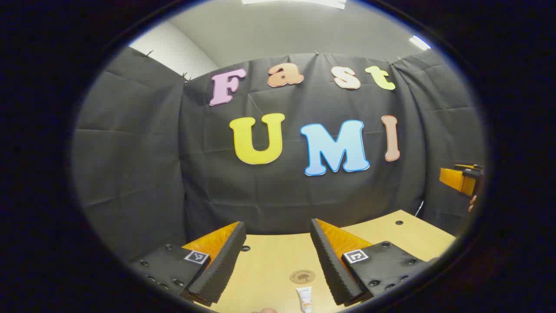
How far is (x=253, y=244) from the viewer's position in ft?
1.86

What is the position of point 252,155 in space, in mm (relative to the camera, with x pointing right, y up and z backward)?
(-159, 14, -827)

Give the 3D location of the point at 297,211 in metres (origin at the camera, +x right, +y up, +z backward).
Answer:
(0.118, -0.372, -0.772)

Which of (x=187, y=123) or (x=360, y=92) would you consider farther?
(x=187, y=123)

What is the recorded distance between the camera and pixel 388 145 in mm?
708

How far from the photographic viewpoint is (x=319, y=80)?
827 millimetres

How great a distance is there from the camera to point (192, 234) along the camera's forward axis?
0.77 m

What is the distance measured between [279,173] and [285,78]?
787mm

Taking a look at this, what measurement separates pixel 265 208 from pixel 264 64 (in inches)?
50.29

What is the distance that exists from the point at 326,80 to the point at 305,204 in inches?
38.71

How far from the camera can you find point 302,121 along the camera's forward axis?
81.5 centimetres

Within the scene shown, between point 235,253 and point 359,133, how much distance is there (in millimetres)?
908

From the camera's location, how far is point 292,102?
0.84 m

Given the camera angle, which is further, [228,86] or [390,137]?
[228,86]

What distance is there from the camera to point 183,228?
70.2cm

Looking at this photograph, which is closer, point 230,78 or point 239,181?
point 239,181

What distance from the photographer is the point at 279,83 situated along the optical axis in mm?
885

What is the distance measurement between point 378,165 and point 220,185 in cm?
104.6

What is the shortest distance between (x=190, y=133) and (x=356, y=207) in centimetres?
132.0

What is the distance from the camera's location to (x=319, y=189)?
769 mm

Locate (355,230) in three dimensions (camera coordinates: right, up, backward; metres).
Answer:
(0.431, -0.460, -0.582)
